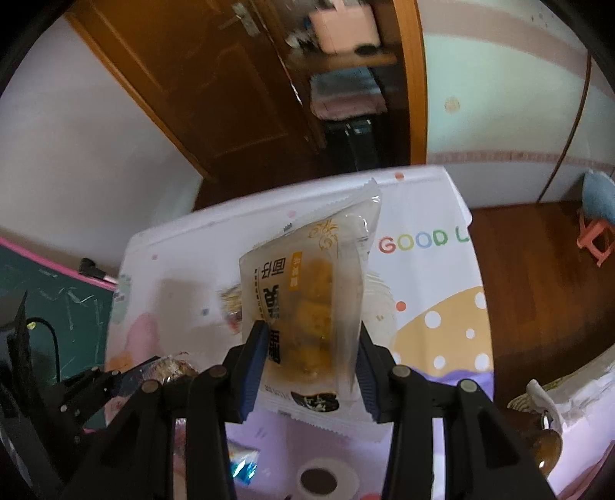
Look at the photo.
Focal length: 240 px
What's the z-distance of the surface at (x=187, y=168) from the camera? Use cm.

About 133.1 cm from the camera.

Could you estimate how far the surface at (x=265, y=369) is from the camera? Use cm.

Estimated at 11.9 cm.

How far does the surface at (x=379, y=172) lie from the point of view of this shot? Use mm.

It's roughly 297 mm from the lens.

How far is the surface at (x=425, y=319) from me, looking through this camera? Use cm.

I'd estimate 20.9 cm.

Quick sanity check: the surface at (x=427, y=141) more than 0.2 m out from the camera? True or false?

true

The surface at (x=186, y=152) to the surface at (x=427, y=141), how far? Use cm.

Roughly 139.9 cm in a straight line.

